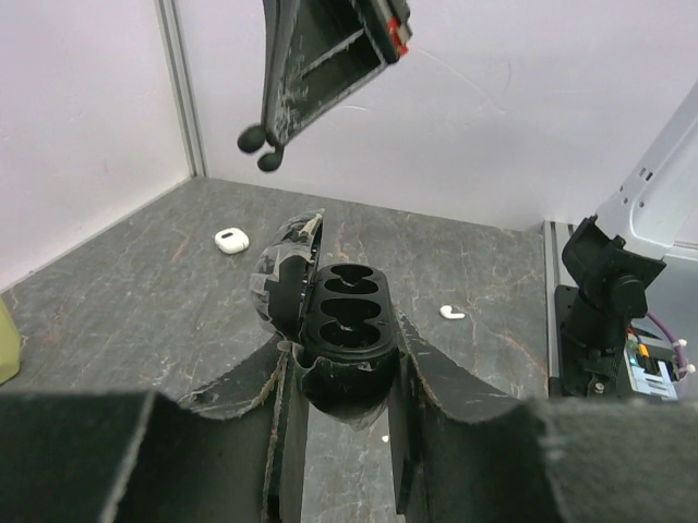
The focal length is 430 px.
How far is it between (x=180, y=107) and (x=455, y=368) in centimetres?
92.5

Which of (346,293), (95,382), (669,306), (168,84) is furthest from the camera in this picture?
(168,84)

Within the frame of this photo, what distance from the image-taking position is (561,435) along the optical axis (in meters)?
0.032

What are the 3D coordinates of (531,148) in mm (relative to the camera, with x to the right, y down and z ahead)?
(294, -191, 708)

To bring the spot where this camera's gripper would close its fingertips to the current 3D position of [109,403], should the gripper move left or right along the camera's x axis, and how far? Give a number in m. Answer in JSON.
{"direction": "left", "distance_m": 0.018}

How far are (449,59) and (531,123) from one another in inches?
6.61

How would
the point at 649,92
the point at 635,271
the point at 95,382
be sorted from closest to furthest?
1. the point at 635,271
2. the point at 95,382
3. the point at 649,92

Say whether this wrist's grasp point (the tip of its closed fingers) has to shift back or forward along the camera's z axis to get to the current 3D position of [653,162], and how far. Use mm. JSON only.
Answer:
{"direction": "forward", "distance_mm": 243}

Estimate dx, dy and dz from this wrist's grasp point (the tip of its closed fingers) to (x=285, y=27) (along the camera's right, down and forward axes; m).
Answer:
(-0.036, -0.144, 0.077)

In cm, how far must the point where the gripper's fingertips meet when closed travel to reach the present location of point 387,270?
49.0

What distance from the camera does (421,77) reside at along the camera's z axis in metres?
0.706

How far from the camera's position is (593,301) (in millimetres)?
447

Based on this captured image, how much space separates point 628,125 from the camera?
25.56 inches

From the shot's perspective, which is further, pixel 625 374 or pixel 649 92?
pixel 649 92

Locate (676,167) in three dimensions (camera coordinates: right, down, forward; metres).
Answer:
(0.283, -0.085, 0.372)

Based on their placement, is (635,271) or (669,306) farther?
(669,306)

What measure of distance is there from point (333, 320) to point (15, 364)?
19.77 inches

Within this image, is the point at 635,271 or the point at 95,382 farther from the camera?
the point at 95,382

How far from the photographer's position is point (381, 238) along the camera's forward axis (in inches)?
28.06

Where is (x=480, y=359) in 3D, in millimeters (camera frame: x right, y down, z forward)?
(145, 111, 495)

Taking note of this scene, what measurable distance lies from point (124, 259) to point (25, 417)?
2.274 ft

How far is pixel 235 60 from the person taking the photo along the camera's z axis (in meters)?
0.795

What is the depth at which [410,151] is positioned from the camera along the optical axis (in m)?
0.776

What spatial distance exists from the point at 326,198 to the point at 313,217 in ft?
2.331

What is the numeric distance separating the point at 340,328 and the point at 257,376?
3.0 centimetres

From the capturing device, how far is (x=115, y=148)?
74.3cm

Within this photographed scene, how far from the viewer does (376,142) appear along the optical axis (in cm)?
78.8
